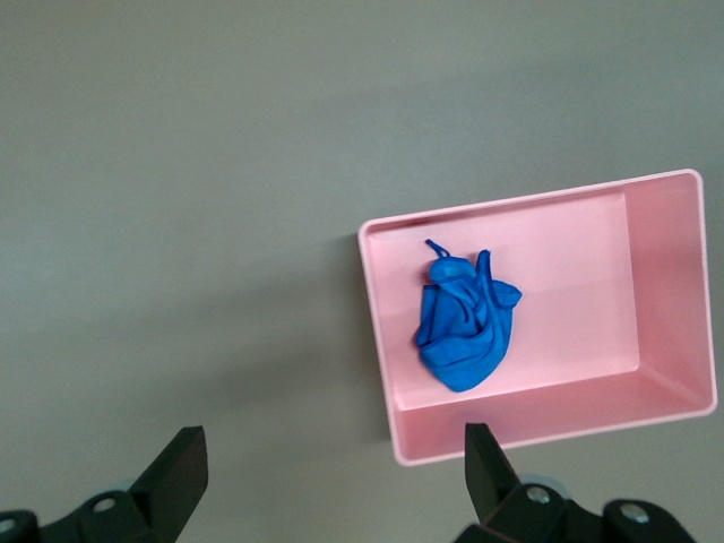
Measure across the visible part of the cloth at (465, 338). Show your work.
Actual size ≈ 14.5 cm
Edges: (459, 392), (474, 267)
Apparent size = sqrt((474 - 459)^2 + (392 - 267)^2) = 126 px
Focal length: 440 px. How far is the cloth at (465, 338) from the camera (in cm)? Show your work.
Depth = focal length * actual size / apparent size = 440 * 14.5 / 126 = 50.6 cm
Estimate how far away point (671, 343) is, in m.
0.46
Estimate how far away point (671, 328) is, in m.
0.46
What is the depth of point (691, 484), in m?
0.54
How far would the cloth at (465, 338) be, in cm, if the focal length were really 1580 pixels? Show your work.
Depth = focal length * actual size / apparent size = 1580 * 14.5 / 126 = 181.8 cm
